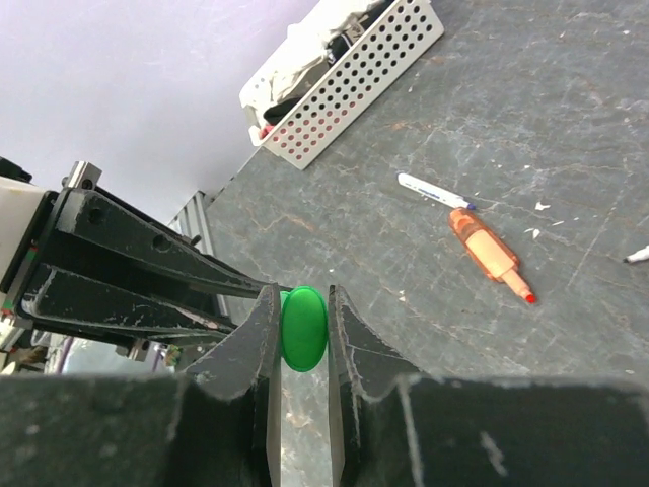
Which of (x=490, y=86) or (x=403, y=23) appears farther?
(x=403, y=23)

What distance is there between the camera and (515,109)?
43.4 cm

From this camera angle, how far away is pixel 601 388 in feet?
0.116

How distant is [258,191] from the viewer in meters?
0.711

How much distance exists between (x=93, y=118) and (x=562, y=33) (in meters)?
0.702

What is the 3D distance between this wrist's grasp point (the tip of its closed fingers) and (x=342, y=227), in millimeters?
379

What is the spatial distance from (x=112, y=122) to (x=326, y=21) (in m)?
0.410

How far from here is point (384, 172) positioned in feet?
1.710

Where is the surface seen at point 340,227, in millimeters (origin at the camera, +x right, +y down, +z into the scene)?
(18, -19, 530)

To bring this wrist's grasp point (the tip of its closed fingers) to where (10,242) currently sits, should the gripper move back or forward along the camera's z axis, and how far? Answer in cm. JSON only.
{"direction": "forward", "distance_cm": 2.9}

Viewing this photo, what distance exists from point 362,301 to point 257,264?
214 mm

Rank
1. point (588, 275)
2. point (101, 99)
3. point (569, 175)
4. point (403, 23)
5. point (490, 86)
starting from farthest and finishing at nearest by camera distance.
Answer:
point (101, 99) → point (403, 23) → point (490, 86) → point (569, 175) → point (588, 275)

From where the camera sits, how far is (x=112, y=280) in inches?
7.95

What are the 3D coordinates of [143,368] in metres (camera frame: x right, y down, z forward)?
(-0.287, 0.198, 0.682)

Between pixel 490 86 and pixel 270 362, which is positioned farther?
pixel 490 86

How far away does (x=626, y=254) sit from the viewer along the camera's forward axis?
1.007 ft

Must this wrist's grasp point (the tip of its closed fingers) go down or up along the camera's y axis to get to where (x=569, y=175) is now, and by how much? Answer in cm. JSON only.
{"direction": "up", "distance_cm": 7.3}

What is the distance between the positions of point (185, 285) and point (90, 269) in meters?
0.044

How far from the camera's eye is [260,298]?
130 millimetres

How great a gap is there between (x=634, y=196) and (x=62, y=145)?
0.817 metres

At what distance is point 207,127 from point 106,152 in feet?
0.611

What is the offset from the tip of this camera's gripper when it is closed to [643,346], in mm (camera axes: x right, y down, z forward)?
(204, 47, 126)

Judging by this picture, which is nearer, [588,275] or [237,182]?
[588,275]

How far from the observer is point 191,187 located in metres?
0.874

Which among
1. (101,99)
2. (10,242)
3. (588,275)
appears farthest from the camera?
(101,99)

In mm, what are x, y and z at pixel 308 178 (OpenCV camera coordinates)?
(-23, -94, 629)

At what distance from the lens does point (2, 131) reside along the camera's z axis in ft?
2.313
